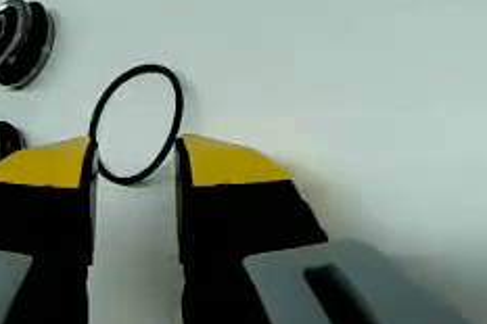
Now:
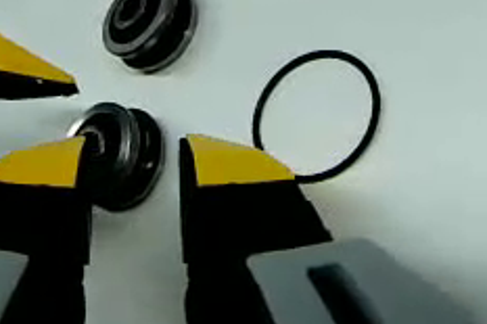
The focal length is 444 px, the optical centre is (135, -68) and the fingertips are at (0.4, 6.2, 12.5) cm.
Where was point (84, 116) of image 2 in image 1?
out of view
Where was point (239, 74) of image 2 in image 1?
[86, 87]
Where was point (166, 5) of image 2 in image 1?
[21, 27]
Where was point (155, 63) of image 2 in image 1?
[20, 79]
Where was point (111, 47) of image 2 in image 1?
out of view
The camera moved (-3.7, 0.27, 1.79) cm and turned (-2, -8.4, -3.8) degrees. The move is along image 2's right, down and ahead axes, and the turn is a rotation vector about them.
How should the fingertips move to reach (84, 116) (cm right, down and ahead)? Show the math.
In image 1: out of view, so can't triangulate
Estimated depth ≈ 17.0 cm
Right of the camera ≈ -2.1 cm
Down from the camera ≈ 7.5 cm
Offset = (right, down, depth) − fingertips = (-2.1, 7.5, 17.0) − (0.4, 6.2, 12.5) = (-2.5, 1.3, 4.5) cm
Between the fingers? no
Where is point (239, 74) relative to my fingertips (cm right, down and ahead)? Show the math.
In image 1: (86, 87)
Lens distortion: too large to triangulate
Estimated depth ≈ 15.3 cm
Right of the camera ≈ 3.8 cm
Down from the camera ≈ 5.2 cm
Offset = (right, down, depth) − fingertips = (3.8, 5.2, 15.3) − (0.4, 6.2, 12.5) = (3.4, -1.0, 2.8) cm
Between the fingers? no
